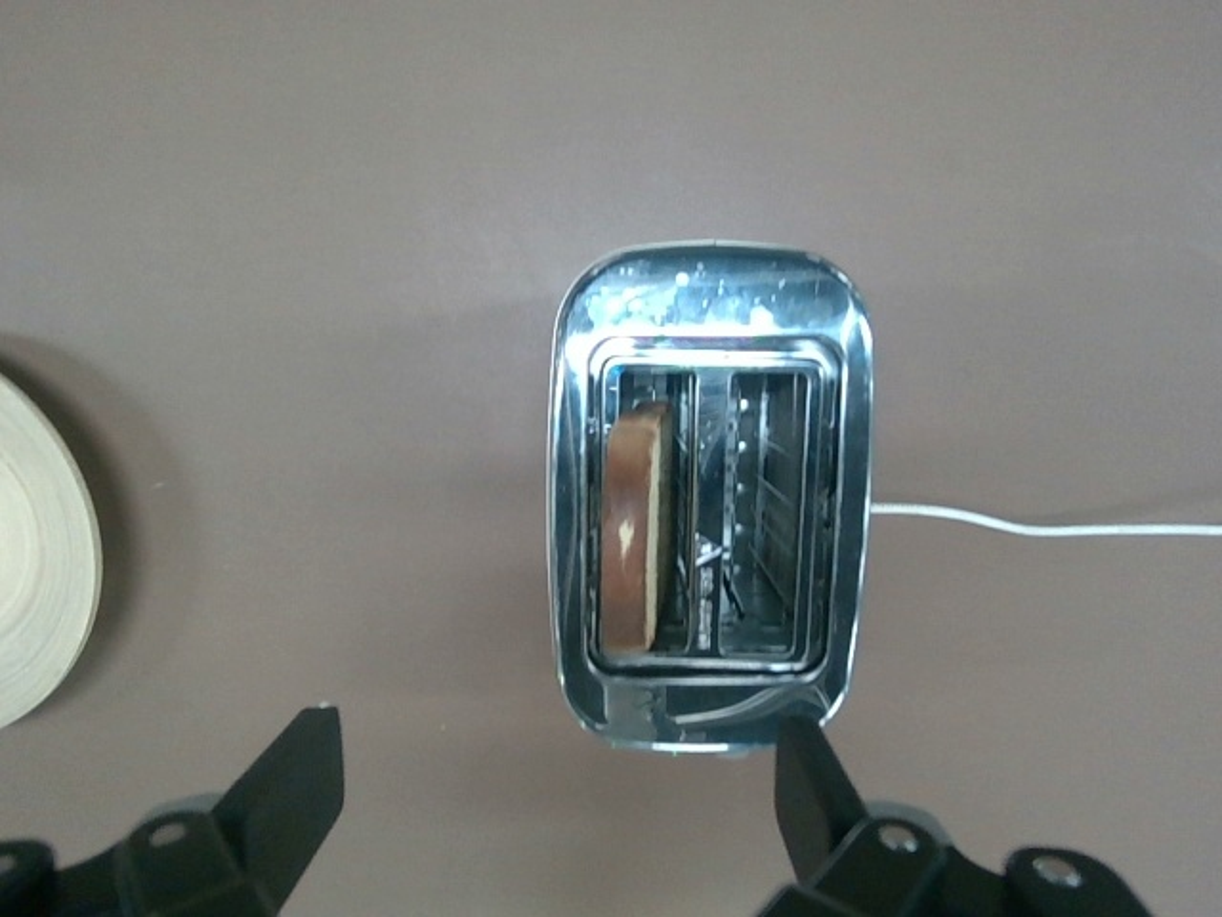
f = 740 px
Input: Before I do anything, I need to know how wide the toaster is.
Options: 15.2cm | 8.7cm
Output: 15.2cm
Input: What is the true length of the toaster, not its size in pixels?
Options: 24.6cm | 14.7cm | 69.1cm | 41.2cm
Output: 24.6cm
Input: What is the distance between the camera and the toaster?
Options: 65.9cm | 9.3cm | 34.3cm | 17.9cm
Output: 34.3cm
